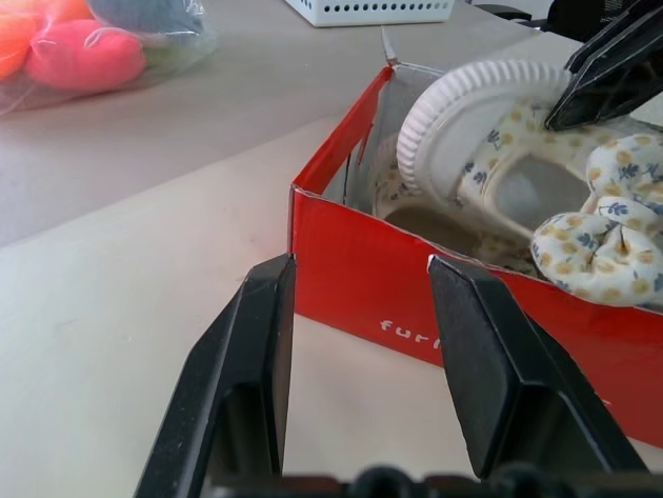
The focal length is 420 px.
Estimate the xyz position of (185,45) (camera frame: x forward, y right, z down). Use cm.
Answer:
(33.7, -11.9, -16.7)

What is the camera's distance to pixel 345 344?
0.184m

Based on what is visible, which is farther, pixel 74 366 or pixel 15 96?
pixel 15 96

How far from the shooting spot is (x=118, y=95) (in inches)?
13.09

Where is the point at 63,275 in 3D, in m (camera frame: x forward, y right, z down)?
(0.200, -0.130, 0.013)

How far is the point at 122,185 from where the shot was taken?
252 mm

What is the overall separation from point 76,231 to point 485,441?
8.94 inches

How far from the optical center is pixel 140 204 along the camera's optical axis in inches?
9.49

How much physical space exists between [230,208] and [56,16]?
185 millimetres

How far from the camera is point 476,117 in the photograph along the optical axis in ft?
0.578

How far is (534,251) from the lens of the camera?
139 millimetres

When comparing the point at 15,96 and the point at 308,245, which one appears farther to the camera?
the point at 15,96

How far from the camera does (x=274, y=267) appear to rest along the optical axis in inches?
3.34

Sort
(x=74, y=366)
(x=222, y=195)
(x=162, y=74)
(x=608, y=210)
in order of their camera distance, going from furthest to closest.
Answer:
(x=162, y=74), (x=222, y=195), (x=74, y=366), (x=608, y=210)

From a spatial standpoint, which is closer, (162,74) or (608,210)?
(608,210)

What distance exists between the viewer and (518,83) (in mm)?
172

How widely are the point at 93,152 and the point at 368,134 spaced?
18.5 cm

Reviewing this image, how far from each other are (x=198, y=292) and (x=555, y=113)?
0.179 meters

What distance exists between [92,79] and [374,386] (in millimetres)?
298

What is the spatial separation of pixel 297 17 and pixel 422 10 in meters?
0.159

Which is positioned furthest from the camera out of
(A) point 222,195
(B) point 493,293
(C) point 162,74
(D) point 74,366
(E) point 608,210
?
(C) point 162,74

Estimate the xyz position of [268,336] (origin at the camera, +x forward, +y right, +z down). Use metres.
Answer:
(0.066, -0.010, 0.014)

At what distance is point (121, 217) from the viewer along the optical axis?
0.232m
